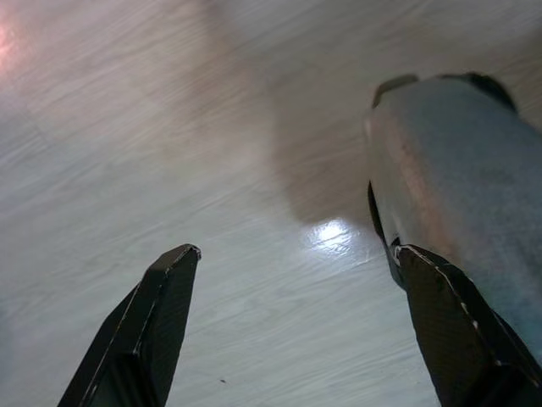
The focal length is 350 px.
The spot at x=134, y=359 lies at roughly 6.6 cm from the camera.
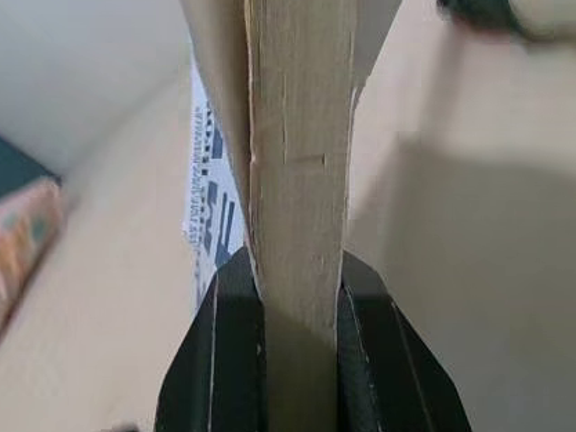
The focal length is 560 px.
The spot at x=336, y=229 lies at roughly 7.3 cm from the camera.
